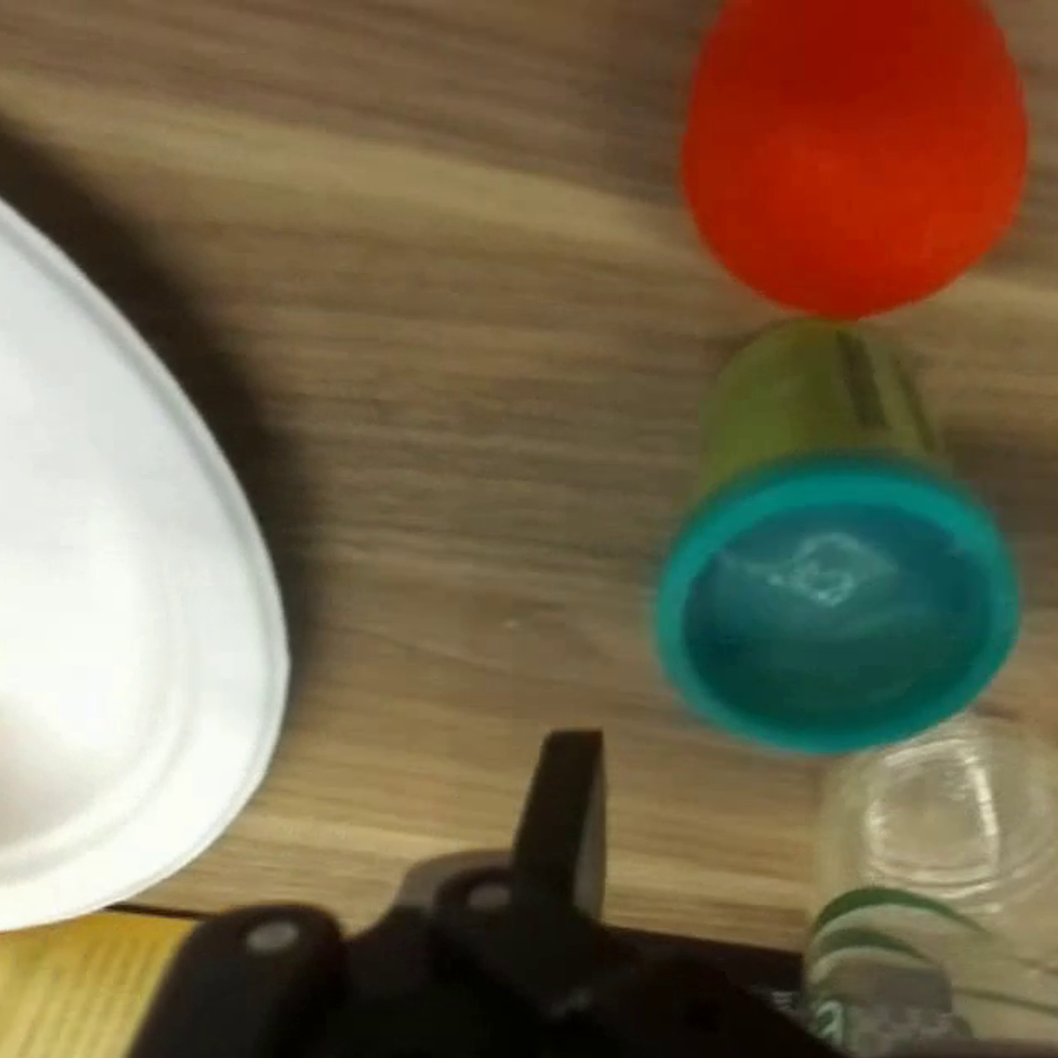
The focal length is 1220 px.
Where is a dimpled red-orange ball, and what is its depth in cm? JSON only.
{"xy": [857, 130], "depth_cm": 13.6}
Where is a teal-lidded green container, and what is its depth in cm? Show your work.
Position in the image: (835, 604)
Endpoints: (697, 502), (1016, 592)
Span in the image = √((1016 − 697)² + (592 − 502)²) = 331 px
True span ≈ 4.5 cm
Distance from the camera = focal length × true span ÷ span in the image = 1220 × 4.5 ÷ 331 = 16.6 cm
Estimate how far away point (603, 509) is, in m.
0.225
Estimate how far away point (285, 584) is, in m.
0.237
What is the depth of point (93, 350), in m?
0.184
